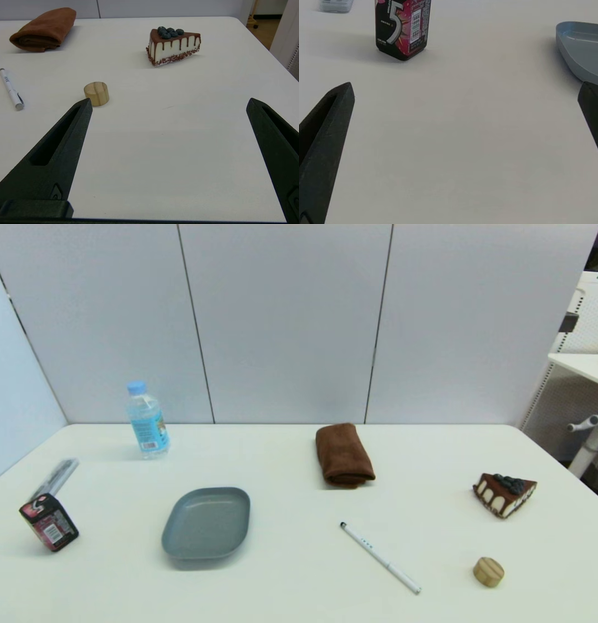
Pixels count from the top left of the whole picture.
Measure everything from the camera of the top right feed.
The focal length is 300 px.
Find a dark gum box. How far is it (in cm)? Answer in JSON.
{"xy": [402, 11], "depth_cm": 27.3}
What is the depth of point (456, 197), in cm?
19.9
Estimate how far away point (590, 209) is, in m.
0.205
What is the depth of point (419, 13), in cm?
28.7
